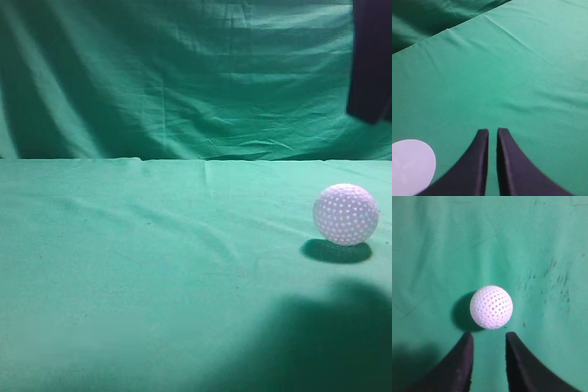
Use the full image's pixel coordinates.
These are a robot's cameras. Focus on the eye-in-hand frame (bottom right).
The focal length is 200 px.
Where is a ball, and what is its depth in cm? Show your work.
Position in the image: (491, 307)
Edge pixels: (469, 307), (513, 307)
Apparent size = 513 - 469 = 44 px
True size ~ 4.0 cm
Depth = focal length * true size / apparent size = 200 * 4.0 / 44 = 18.2 cm
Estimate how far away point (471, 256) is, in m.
0.214
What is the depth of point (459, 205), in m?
0.217
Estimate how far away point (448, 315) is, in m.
0.213
